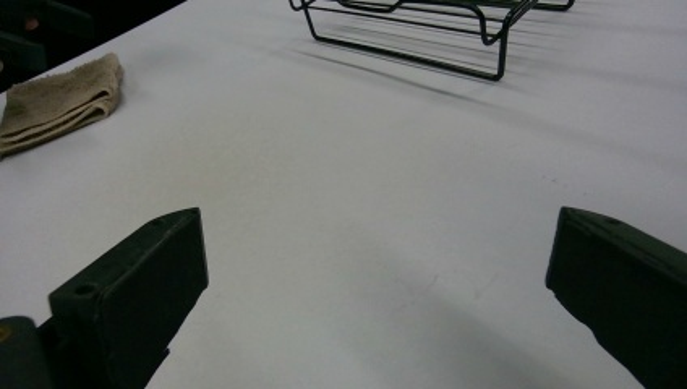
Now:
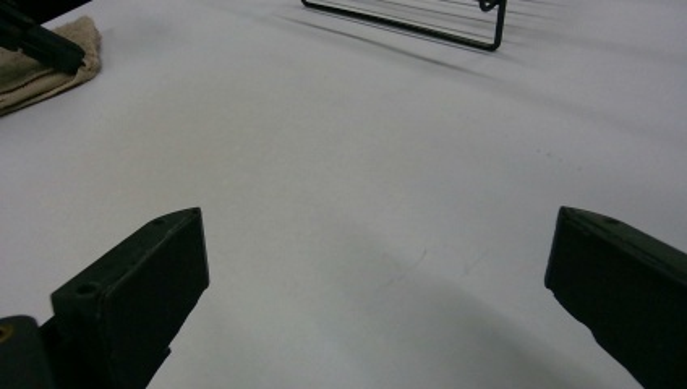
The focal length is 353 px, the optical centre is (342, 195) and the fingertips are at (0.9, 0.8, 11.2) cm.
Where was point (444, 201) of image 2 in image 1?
[454, 227]
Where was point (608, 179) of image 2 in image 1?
[613, 203]
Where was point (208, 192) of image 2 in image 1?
[225, 219]
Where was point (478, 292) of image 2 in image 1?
[489, 316]
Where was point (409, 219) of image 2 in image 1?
[420, 245]
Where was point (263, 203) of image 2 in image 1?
[278, 229]
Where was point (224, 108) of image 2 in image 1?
[240, 138]
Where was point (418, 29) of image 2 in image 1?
[426, 61]
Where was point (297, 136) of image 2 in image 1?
[310, 165]
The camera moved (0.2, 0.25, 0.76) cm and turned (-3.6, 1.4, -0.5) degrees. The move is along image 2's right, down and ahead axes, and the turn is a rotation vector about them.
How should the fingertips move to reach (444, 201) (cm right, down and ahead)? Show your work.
Same point in image 1: (454, 227)
Lens distortion: small
Without the rotation = (454, 227) rotated by (3.6, -1.4, 0.5) degrees = (444, 206)
Shift in y = 206 - 201 = 5 px, too small to triangulate
Depth by eye: about 16.9 cm
Right of the camera = (x - centre x) * depth / focal length = (444 - 342) * 16.9 / 353 = 4.9 cm
Down from the camera = (y - centre y) * depth / focal length = (201 - 195) * 16.9 / 353 = 0.3 cm
From the fingertips = (right, down, depth) - fingertips = (4.9, 0.3, 16.9) - (0.9, 0.8, 11.2) = (4.0, -0.5, 5.7) cm
Between the fingers? no
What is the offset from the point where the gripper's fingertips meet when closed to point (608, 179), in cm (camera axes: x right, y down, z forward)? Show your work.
Same point in image 1: (613, 203)
Lens distortion: small
Without the rotation = (613, 203) rotated by (3.6, -1.4, 0.5) degrees = (600, 183)
Shift in x = 600 - 608 = -8 px, too small to triangulate
Depth by eye: about 15.8 cm
Right of the camera: about 12.1 cm
Down from the camera: about -0.7 cm
From the fingertips = (right, down, depth) - fingertips = (12.1, -0.7, 15.8) - (0.9, 0.8, 11.2) = (11.2, -1.5, 4.6) cm
Between the fingers? no
